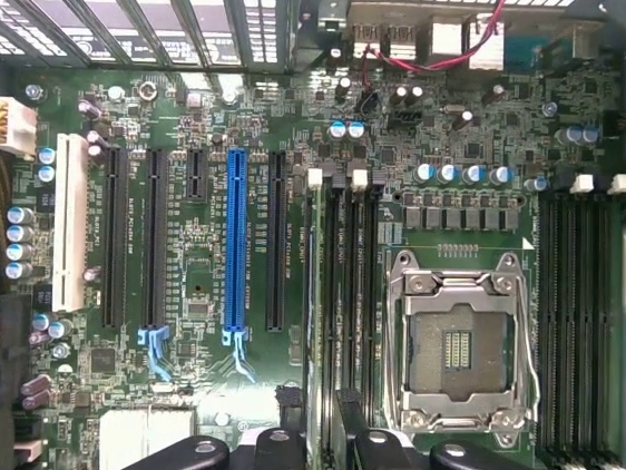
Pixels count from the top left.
Give me the depth of the surface at 491,222. I need it in mm. Tell me briefly.
The surface at 491,222 has a depth from the camera of 231 millimeters.
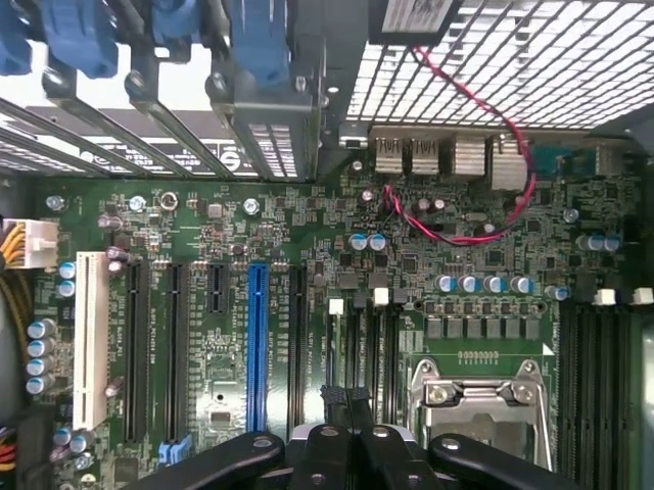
Give me the depth of the surface at 252,42. I need it in mm. Tell me briefly.
The surface at 252,42 has a depth from the camera of 89 millimeters.
